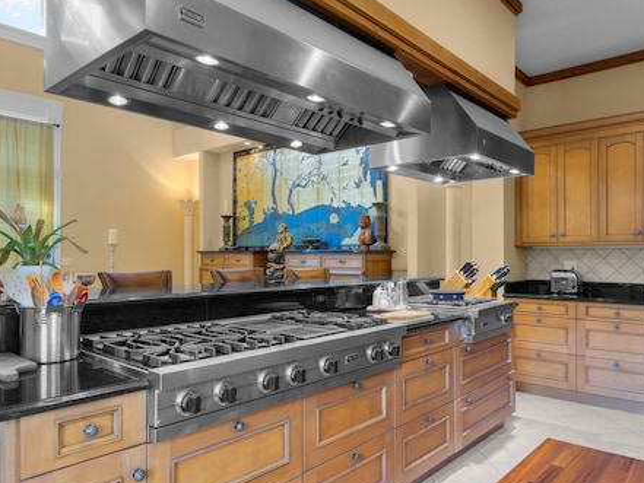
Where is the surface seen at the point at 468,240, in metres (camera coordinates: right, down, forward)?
(1.53, -0.01, 4.91)

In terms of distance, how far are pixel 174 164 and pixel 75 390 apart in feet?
26.3

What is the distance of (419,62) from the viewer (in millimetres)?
2624

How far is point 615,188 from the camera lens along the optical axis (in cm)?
413

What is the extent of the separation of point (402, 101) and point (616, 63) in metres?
3.57

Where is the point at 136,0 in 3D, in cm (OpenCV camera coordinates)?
(-49, -63, 131)

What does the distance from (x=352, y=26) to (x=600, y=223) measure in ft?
10.5

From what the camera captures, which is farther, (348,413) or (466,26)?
(466,26)

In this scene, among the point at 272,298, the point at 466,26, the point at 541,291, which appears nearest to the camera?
the point at 272,298

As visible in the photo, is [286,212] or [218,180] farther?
[218,180]

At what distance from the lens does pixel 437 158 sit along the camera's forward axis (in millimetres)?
2842

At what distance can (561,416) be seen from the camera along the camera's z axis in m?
3.65

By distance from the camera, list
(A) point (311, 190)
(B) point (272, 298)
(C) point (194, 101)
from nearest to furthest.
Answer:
(C) point (194, 101) → (B) point (272, 298) → (A) point (311, 190)

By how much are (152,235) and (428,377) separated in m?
6.98

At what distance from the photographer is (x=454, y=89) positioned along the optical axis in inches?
120

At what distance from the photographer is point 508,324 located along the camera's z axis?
3242 mm

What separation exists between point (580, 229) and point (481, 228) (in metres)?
0.90

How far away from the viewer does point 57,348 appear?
1.54m

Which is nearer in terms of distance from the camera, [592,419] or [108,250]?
[592,419]

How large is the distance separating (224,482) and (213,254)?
6.27 metres

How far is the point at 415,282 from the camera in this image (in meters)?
3.63

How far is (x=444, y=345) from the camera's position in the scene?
260cm

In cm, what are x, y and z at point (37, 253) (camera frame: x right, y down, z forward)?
(-99, 4, 172)
